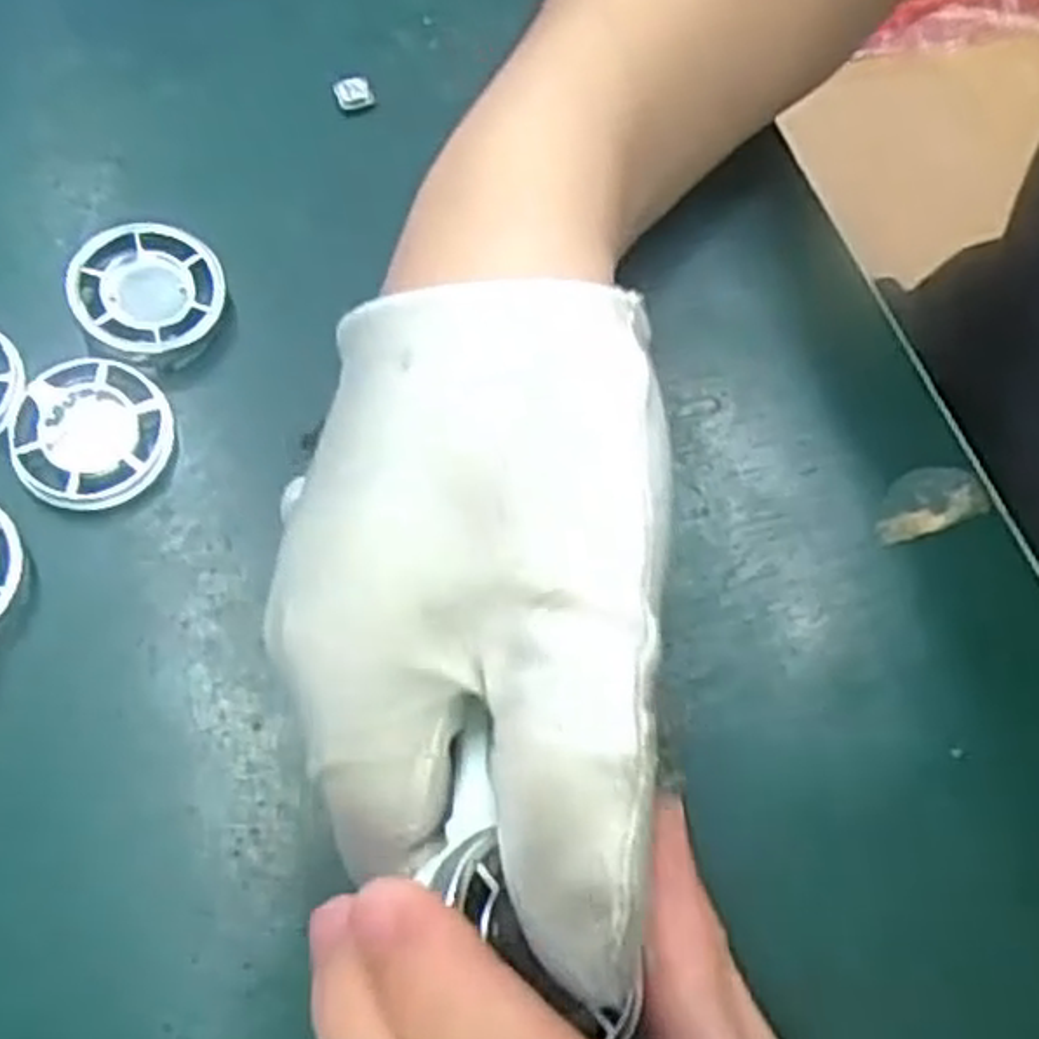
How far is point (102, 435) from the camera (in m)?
0.290
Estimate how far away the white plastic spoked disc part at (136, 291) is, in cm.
31.0
